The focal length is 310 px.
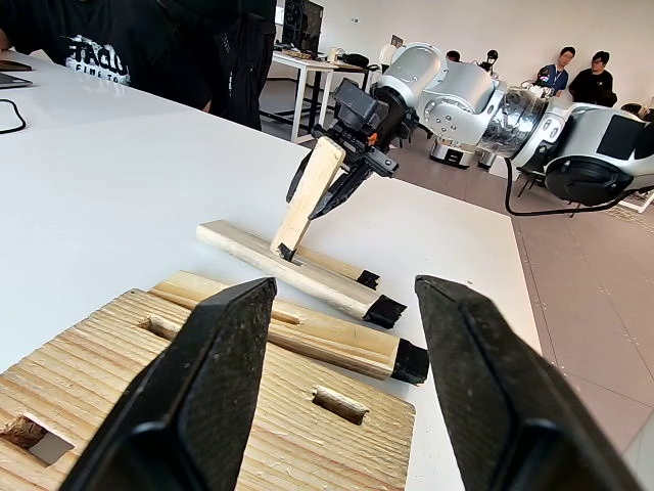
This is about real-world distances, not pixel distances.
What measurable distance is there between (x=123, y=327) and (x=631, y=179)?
0.433 meters

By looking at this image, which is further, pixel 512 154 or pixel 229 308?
pixel 512 154

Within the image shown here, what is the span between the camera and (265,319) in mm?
93

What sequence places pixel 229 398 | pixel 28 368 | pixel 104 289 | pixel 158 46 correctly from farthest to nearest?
pixel 158 46, pixel 104 289, pixel 28 368, pixel 229 398

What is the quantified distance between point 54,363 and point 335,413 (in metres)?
0.168

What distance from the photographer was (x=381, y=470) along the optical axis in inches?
6.64

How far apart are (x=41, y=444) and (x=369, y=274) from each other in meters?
0.276

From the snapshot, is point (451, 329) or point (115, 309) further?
point (115, 309)

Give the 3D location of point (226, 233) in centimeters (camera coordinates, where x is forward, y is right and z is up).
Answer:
(33.7, -12.0, 3.4)

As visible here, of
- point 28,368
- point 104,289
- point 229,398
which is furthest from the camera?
point 104,289

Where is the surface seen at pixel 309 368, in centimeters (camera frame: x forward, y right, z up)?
(21.3, -1.9, -7.2)

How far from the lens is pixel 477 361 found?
2.39 inches

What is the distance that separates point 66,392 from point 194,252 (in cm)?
18.2

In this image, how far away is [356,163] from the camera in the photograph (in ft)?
1.022

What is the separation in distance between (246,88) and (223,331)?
1232mm

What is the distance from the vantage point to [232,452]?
6.8 cm

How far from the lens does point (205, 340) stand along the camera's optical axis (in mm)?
63

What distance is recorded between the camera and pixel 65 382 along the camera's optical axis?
17.1 cm

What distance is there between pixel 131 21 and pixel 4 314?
92.1cm

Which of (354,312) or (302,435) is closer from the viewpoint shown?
(302,435)

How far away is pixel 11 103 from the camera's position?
1.773 feet

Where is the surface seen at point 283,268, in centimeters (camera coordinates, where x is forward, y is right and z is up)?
(31.4, -5.3, -0.4)

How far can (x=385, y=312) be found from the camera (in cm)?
29.2
